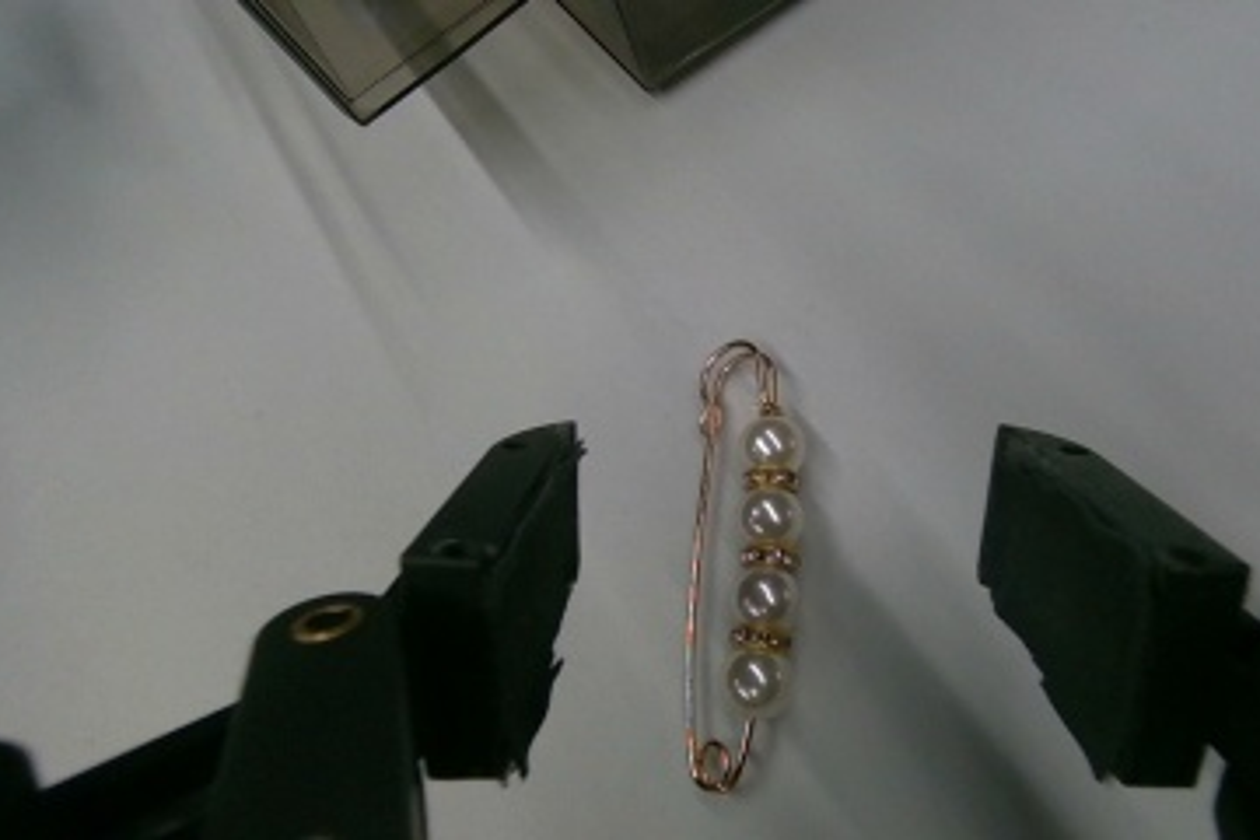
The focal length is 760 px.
Measured across, the pearl hair clip at pixel (771, 516) comes to 2cm.
The picture puts the pearl hair clip at pixel (771, 516) at a depth of 13cm.
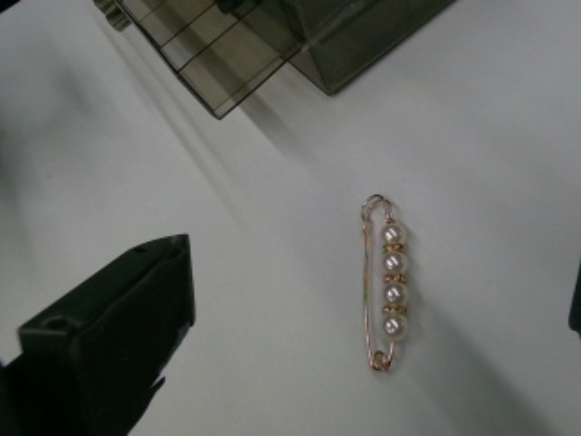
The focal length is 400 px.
The picture puts the pearl hair clip at pixel (393, 233) at a depth of 17cm.
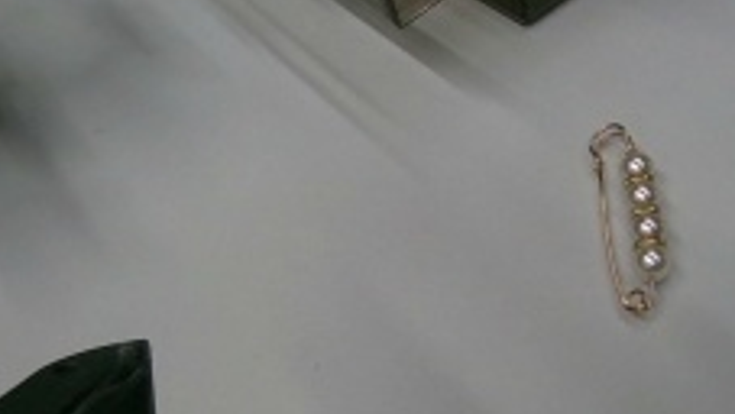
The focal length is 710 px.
The picture puts the pearl hair clip at pixel (636, 299) at a depth of 22cm.
